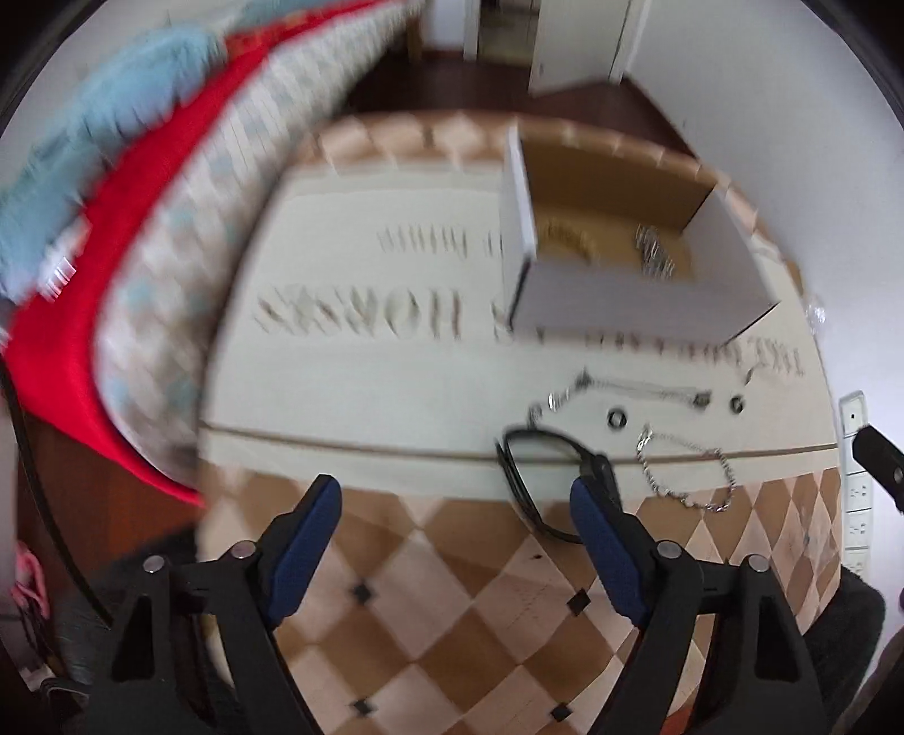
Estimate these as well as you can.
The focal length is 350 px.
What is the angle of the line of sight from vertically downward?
22°.
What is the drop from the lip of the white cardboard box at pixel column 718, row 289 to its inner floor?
6.9 centimeters.
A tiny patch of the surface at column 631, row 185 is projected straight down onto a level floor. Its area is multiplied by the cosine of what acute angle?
87°.
